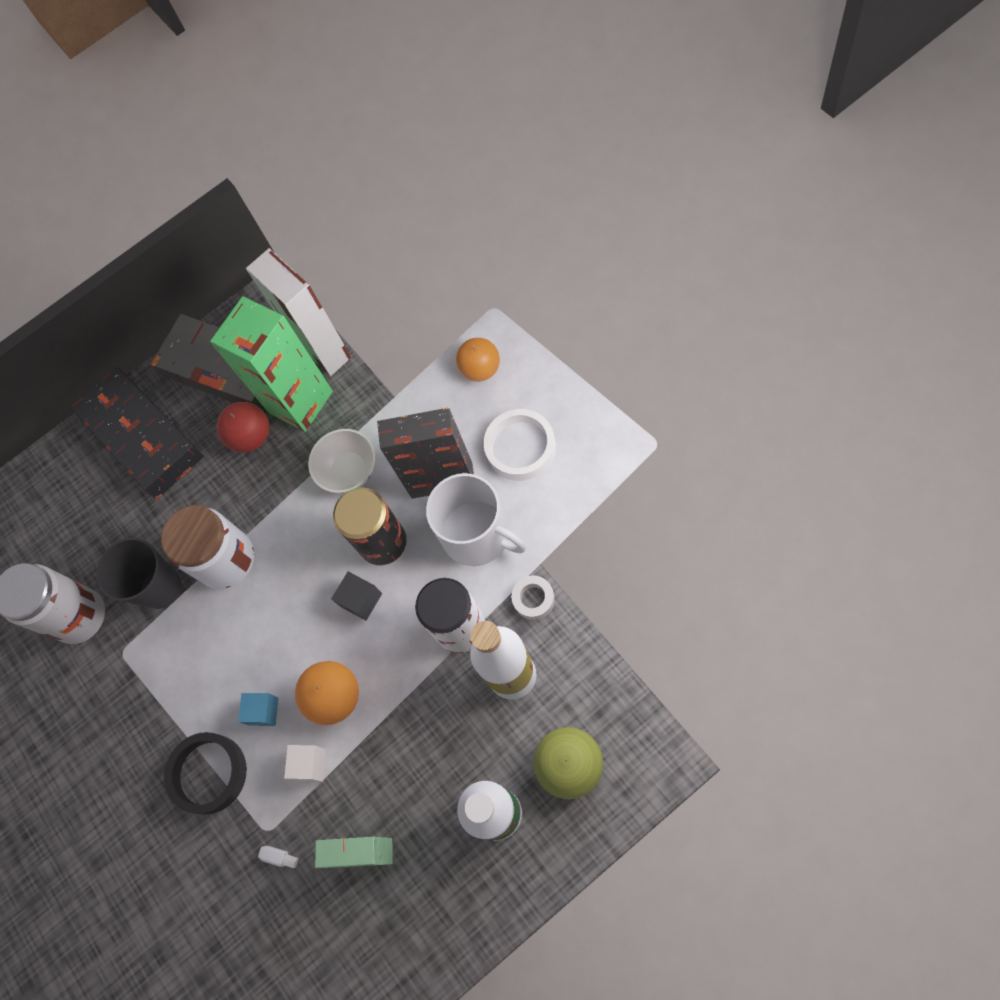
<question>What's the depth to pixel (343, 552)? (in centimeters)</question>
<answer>129</answer>
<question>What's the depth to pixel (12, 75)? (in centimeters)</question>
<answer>299</answer>
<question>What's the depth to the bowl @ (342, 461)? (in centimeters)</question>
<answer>134</answer>
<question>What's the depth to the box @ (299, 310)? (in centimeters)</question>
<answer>124</answer>
